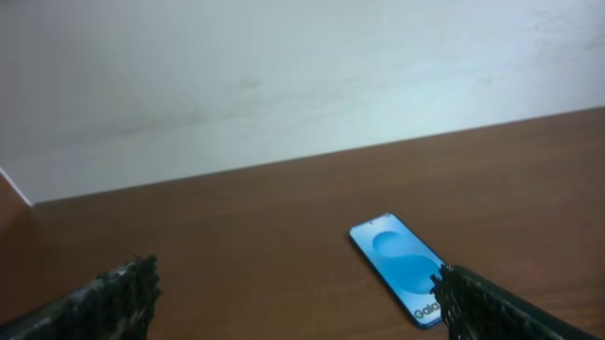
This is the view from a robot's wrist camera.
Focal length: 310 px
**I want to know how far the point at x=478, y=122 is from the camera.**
That's 64.0 centimetres.

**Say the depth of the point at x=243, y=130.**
Estimated at 60.6 centimetres.

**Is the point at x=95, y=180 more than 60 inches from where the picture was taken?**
no

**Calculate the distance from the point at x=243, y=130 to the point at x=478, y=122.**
It's about 48.8 centimetres.

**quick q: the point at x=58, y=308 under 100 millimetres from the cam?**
yes

